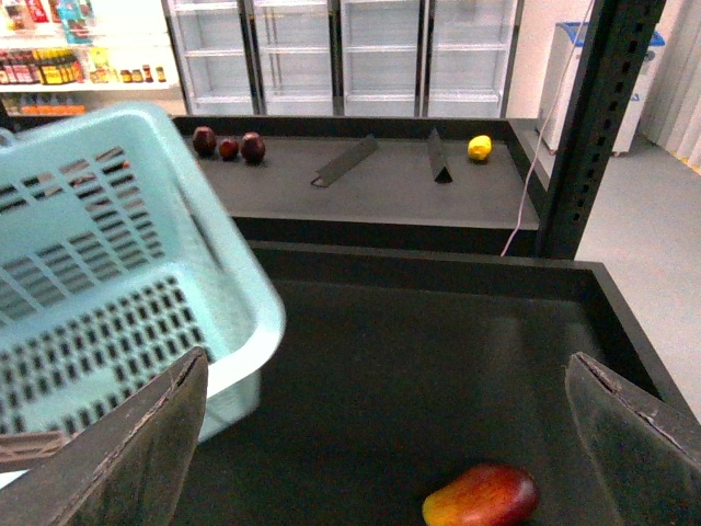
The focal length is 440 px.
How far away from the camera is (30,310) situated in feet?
1.50

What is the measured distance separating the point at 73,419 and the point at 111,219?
0.20 meters

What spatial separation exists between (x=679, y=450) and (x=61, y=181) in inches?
18.61

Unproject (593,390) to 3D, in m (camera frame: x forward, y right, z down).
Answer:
(0.090, 0.050, 0.025)

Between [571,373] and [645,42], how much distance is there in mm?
653

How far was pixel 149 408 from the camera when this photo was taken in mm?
76

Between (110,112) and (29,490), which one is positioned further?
(110,112)

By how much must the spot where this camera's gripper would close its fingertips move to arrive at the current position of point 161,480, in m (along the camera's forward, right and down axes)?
(-0.021, -0.043, 0.016)

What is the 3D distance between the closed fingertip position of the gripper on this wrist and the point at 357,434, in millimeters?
488

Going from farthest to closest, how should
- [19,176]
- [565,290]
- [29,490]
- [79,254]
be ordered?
[565,290]
[79,254]
[19,176]
[29,490]

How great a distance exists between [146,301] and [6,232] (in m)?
0.14

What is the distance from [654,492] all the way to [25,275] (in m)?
0.52

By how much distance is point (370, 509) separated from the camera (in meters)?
0.47

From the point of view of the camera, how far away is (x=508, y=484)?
0.45 metres

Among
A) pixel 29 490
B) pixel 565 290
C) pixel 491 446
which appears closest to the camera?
pixel 29 490

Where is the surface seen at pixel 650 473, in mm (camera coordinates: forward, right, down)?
(75, 52, 36)

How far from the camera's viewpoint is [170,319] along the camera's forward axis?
483mm

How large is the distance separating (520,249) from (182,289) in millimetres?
617

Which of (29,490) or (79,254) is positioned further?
(79,254)

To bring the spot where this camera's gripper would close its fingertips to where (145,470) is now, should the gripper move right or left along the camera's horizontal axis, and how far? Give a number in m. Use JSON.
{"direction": "left", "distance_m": 0.043}

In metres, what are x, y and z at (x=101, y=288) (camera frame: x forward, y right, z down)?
(0.487, -0.280, 0.023)

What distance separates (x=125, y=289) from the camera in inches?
19.41

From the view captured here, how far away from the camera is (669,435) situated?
72mm

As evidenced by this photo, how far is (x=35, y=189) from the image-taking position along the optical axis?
15.42 inches

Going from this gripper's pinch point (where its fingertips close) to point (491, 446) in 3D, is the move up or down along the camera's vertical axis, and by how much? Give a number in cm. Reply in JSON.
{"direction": "down", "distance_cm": 19.4}

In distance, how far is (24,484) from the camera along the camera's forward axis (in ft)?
0.20

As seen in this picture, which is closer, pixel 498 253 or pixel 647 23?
pixel 647 23
